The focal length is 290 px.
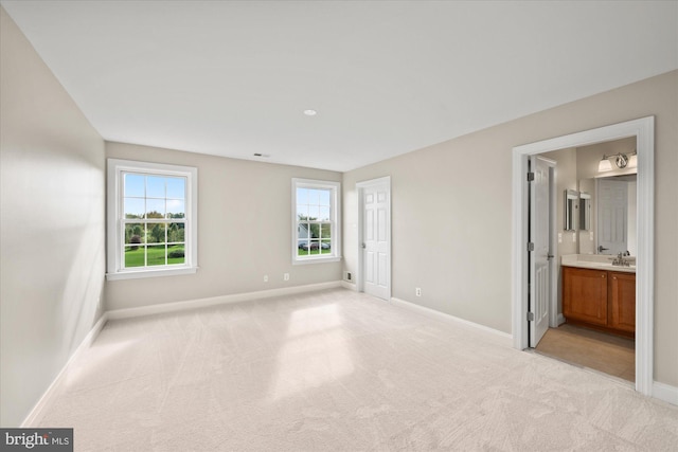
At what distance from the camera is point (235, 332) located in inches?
143

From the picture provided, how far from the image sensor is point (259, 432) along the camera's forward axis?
1.89 meters

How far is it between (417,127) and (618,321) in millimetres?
3358

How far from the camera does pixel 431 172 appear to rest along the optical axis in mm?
4258

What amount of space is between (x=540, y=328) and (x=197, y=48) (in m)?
4.37

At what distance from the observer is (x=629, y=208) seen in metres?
3.83

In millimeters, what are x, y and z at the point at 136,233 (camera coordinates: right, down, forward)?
(-3922, 143, 5566)

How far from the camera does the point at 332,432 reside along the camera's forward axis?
1886 millimetres

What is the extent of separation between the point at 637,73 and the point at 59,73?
4538mm

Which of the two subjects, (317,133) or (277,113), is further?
(317,133)

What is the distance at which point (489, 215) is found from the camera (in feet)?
11.4

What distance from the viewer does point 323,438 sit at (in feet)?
6.01

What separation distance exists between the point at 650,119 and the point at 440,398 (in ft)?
9.04

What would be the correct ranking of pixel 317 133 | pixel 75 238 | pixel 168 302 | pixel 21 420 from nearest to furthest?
1. pixel 21 420
2. pixel 75 238
3. pixel 317 133
4. pixel 168 302

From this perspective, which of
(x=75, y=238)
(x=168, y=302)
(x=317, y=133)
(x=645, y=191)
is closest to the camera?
(x=645, y=191)

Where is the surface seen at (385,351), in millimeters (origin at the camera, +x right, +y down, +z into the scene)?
(495, 1354, 3092)

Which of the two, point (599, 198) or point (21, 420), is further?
point (599, 198)

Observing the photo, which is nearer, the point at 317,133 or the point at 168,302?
the point at 317,133

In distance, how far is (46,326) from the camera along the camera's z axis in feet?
7.16

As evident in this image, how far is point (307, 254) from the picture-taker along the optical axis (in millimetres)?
5965

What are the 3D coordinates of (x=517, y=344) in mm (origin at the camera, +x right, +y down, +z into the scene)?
(1957, 1301, 3156)

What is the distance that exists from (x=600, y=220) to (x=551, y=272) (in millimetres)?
1178

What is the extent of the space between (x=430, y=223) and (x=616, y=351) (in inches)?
96.1
